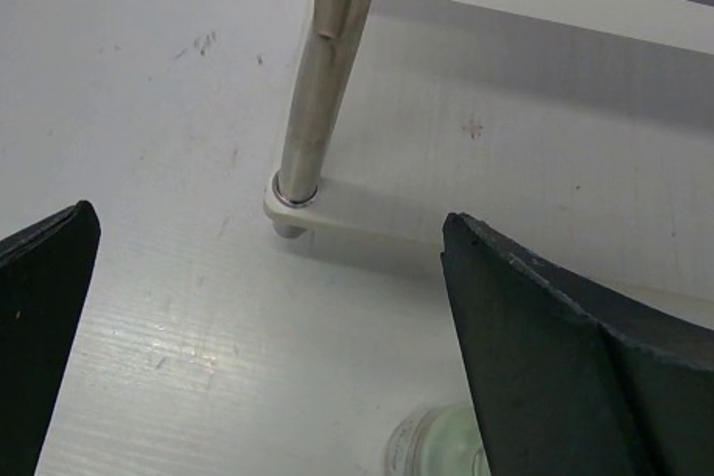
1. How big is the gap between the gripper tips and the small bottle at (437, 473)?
From the fingertips, the distance to the small bottle at (437, 473) comes to 0.198 meters.
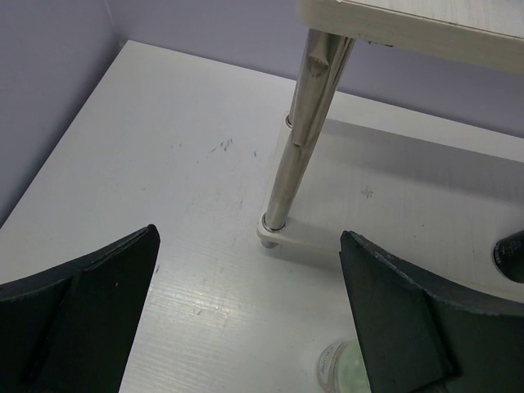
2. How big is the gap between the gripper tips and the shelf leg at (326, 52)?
From the fingertips, the distance to the shelf leg at (326, 52) comes to 0.099 meters.
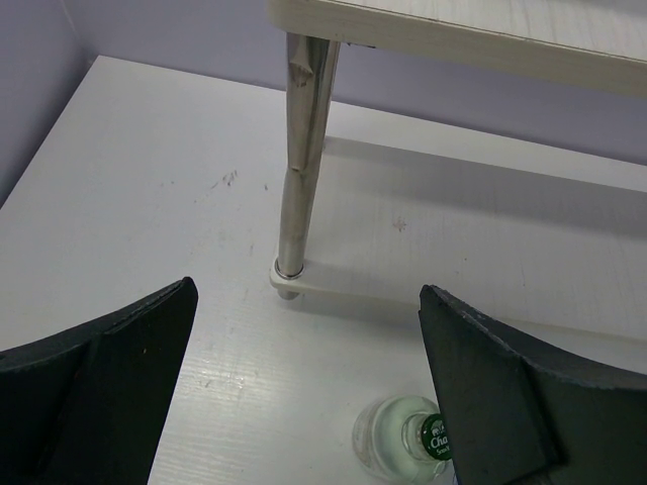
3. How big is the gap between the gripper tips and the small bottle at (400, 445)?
From the fingertips, the distance to the small bottle at (400, 445) comes to 0.186 meters.
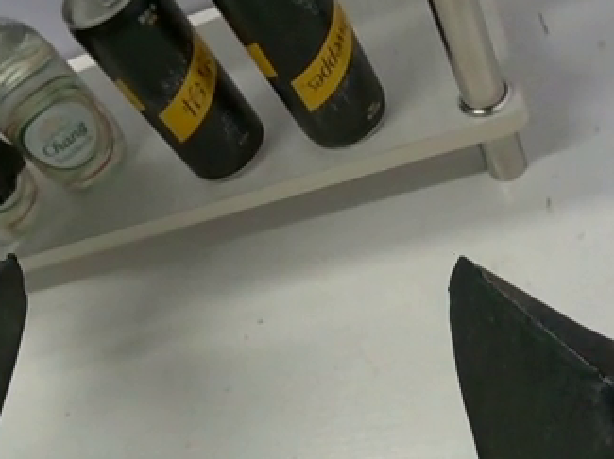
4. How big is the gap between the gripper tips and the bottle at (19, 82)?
From the fingertips, the distance to the bottle at (19, 82) comes to 0.363 meters.
